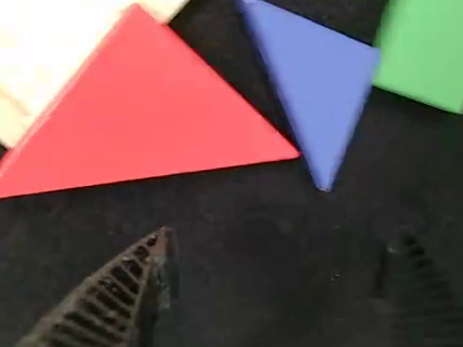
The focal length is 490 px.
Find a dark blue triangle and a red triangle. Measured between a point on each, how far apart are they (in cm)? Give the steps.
Dark blue triangle: pixel (319, 67), depth ≈ 15.4 cm
Red triangle: pixel (144, 110), depth ≈ 14.0 cm
Difference across the image ≈ 5.5 cm
Depth difference = 15.4 - 14.0 = 1.4 cm
Straight-line distance = √(difference across the image² + depth difference²) = √(5.5² + 1.4²) = 5.7 cm
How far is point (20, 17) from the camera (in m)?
0.139
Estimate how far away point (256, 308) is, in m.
0.182
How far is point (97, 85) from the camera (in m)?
0.136
